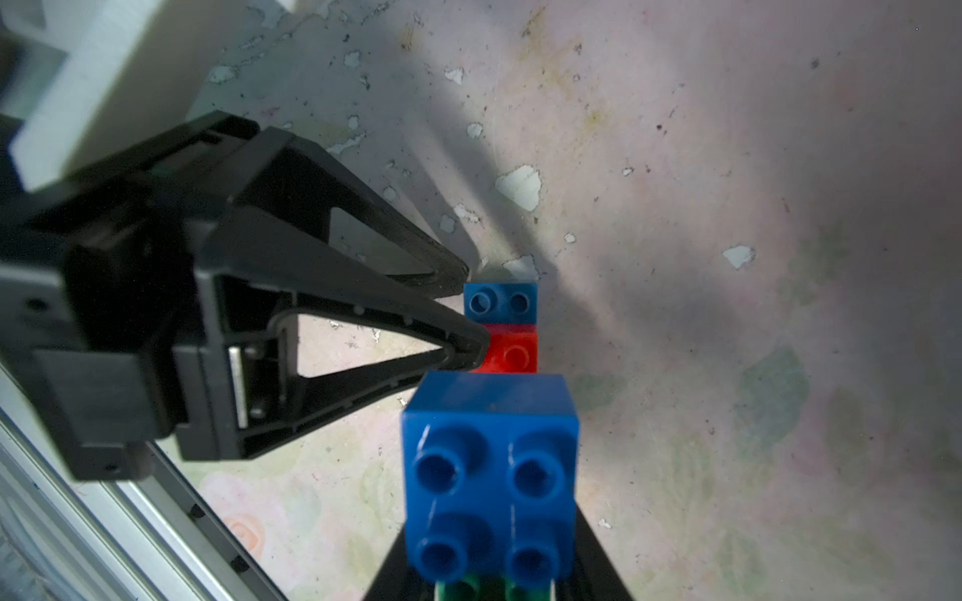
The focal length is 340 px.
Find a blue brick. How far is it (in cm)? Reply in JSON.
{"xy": [496, 303], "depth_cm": 14.0}
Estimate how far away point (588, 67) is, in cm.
14.8
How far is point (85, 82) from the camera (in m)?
0.063
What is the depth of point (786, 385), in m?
0.158
